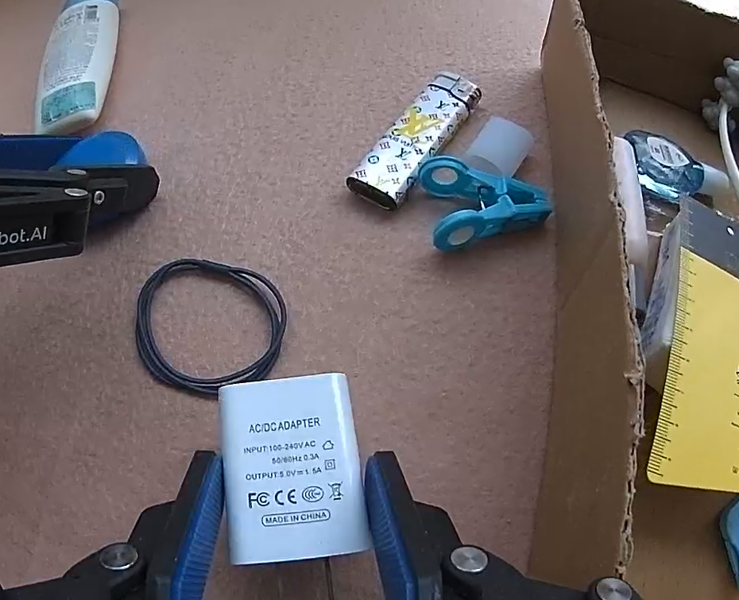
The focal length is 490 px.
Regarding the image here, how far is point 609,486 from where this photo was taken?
92 millimetres

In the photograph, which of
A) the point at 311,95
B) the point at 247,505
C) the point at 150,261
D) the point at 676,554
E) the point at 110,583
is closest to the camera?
the point at 110,583

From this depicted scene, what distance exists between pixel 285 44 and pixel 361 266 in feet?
0.475

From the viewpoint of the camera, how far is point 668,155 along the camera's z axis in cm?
17.4

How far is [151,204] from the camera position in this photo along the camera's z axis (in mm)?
193

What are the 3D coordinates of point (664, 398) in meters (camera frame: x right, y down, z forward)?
(0.087, 0.026, 0.122)

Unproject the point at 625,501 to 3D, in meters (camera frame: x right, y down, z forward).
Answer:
(0.053, 0.038, 0.083)

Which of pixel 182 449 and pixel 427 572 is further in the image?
pixel 182 449

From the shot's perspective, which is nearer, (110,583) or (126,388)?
(110,583)

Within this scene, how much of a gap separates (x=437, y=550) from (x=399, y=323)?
9.6cm

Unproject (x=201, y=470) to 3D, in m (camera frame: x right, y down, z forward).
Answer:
(-0.037, 0.038, 0.101)

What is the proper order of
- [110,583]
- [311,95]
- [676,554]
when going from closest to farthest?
[110,583], [676,554], [311,95]

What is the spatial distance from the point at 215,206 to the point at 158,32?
0.511ft

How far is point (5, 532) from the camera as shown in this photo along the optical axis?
0.431 ft

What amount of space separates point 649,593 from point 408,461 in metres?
0.100

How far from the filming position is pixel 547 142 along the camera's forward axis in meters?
0.208

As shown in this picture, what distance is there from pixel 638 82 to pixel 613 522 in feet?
0.755

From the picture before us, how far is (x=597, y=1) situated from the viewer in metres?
0.188

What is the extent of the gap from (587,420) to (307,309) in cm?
10.0

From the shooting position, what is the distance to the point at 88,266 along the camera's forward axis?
0.591 ft

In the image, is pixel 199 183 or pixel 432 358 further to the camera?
pixel 199 183

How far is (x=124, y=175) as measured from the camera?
0.170m

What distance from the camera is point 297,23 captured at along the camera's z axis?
0.811 feet
